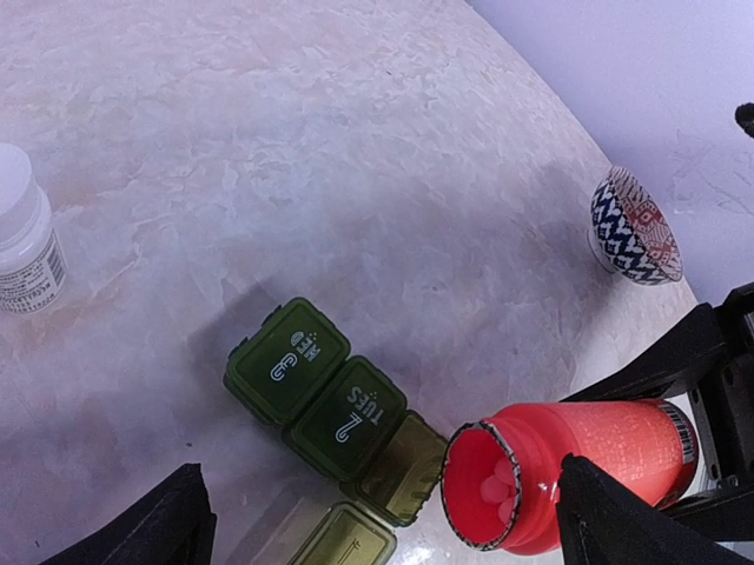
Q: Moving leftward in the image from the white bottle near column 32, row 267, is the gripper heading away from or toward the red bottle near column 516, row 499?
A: away from
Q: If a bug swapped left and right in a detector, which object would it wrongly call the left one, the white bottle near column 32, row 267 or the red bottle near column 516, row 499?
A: the red bottle
